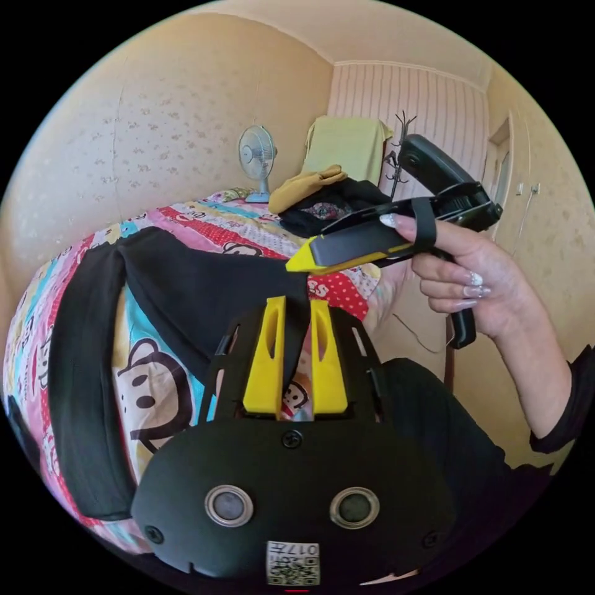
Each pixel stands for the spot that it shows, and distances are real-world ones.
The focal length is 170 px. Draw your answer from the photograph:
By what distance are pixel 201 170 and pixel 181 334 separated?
5.397 ft

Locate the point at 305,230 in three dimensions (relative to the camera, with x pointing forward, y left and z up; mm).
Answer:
(704, -23, 308)

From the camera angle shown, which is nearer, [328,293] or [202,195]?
[328,293]

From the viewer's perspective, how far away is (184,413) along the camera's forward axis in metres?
0.179

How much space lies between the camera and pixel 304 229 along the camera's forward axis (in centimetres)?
70.7

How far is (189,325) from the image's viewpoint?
28.5 centimetres

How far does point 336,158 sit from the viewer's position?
5.334ft

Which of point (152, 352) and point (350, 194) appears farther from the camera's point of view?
point (350, 194)

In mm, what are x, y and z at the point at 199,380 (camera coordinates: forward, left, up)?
(219, 148, -112)

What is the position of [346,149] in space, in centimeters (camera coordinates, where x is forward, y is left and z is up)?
(152.0, -54.4, 178.5)

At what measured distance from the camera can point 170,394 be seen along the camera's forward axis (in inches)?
7.58

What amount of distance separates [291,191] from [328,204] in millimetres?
166

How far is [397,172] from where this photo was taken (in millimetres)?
1427

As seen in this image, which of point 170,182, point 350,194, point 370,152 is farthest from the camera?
point 370,152

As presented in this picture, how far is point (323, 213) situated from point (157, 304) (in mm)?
661

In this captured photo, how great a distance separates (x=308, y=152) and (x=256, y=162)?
3.907 ft

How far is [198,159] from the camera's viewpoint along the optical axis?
3.441 feet

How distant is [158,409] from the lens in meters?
0.170

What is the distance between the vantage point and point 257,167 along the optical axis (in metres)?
1.101

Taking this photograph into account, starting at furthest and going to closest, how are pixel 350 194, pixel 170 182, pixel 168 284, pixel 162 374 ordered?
pixel 170 182, pixel 350 194, pixel 168 284, pixel 162 374

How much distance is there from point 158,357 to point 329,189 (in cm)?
76.3

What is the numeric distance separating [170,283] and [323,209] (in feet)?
2.014
